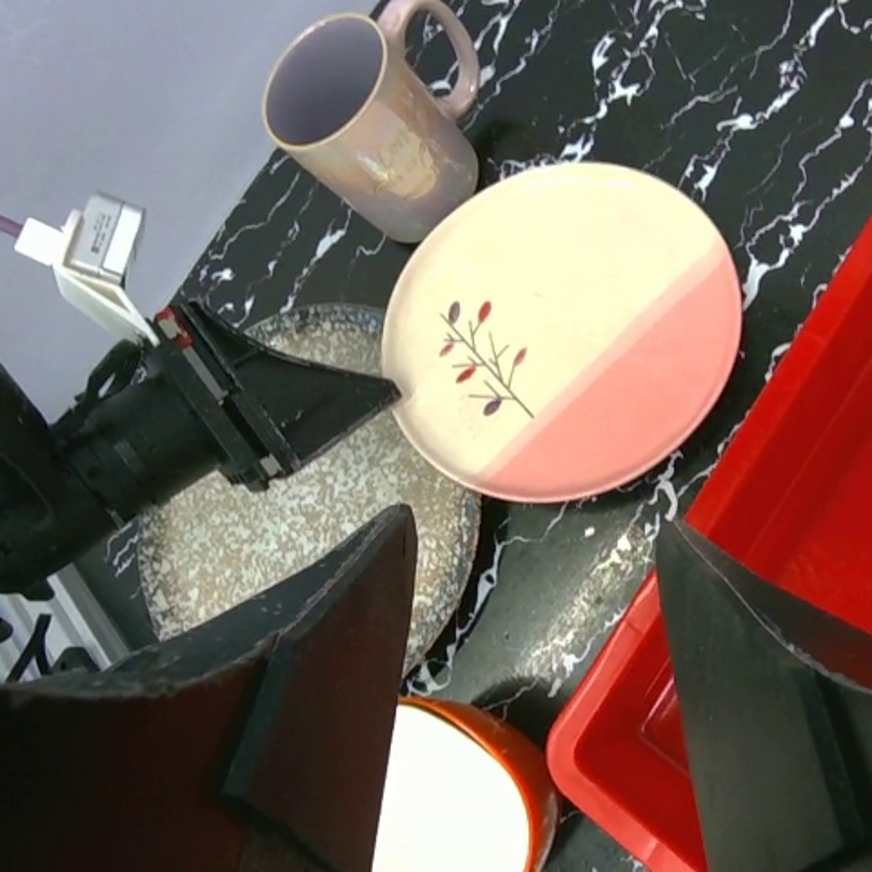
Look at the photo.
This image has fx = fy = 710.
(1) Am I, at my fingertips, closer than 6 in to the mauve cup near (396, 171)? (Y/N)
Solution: N
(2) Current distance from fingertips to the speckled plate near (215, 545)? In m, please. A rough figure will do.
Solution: roughly 0.41 m
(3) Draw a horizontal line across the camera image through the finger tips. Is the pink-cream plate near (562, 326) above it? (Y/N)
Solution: Y.
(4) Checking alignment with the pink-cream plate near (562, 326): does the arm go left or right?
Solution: Right, judging by the image.
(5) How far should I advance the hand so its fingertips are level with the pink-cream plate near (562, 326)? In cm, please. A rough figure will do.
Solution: About 23 cm, forward only.
